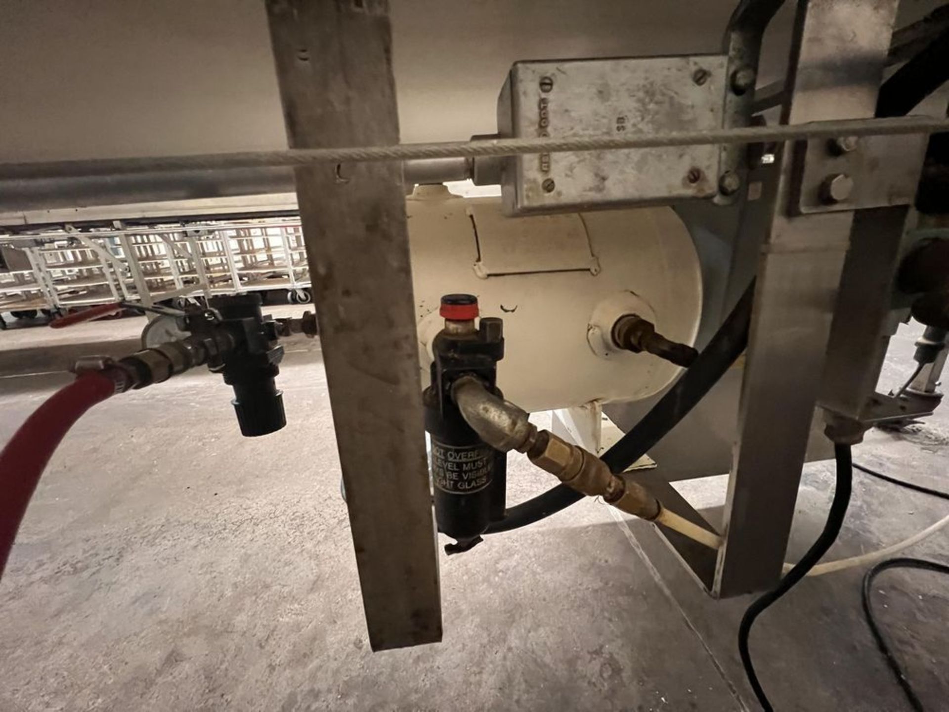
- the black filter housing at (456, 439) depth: 0.400 m.
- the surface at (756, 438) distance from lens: 0.371 m.
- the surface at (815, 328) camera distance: 0.349 m.
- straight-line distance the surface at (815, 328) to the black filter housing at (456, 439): 0.264 m.
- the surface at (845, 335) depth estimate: 0.385 m.
